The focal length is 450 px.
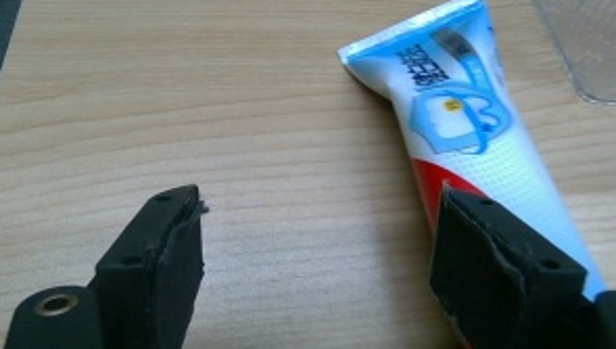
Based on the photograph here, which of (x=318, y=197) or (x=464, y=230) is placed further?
(x=318, y=197)

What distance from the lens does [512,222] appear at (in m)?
0.084

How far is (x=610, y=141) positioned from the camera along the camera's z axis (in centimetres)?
18.5

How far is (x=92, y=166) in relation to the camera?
0.488 feet

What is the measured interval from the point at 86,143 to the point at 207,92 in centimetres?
4.8

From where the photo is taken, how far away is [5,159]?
0.478 feet

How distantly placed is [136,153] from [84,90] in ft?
0.123

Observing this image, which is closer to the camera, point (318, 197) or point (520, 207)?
point (520, 207)

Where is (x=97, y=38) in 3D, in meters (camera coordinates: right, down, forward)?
(-0.088, -0.056, 0.184)

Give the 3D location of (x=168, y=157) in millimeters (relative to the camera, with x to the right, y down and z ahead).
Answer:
(-49, -6, 154)

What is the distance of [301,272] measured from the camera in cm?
13.7

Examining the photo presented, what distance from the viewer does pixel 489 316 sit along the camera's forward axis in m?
0.079

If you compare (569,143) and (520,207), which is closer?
(520,207)

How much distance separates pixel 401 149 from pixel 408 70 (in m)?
0.028

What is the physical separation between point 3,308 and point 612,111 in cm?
23.2

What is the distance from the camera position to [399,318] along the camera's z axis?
0.434 feet

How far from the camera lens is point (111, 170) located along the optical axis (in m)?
0.149
